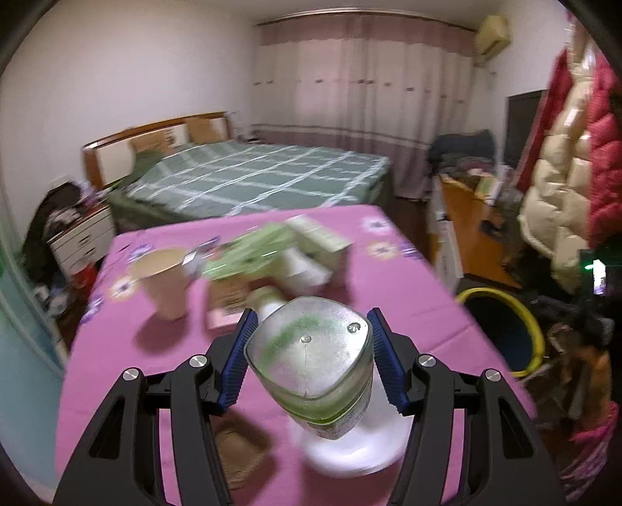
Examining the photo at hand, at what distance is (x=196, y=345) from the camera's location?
0.842 ft

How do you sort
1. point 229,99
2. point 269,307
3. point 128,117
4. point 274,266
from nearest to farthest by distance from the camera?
1. point 269,307
2. point 274,266
3. point 128,117
4. point 229,99

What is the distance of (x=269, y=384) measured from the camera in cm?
8.2

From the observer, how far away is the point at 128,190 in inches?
53.24

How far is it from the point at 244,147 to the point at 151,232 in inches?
91.97

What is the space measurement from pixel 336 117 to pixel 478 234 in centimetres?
253.4

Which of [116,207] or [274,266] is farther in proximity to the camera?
[116,207]

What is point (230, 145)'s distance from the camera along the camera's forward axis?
2.366 metres

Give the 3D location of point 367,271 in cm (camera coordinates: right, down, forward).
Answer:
(9.7, 2.4, 39.0)

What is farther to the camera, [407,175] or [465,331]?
[407,175]

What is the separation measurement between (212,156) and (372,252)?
2130 millimetres

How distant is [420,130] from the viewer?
7.819ft

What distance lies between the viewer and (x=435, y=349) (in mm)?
259

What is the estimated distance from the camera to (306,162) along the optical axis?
1778 millimetres

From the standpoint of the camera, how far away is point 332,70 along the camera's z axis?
2.403m

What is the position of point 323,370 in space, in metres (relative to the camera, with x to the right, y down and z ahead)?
(0.006, 0.043, 0.083)

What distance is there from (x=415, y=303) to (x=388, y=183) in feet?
6.010
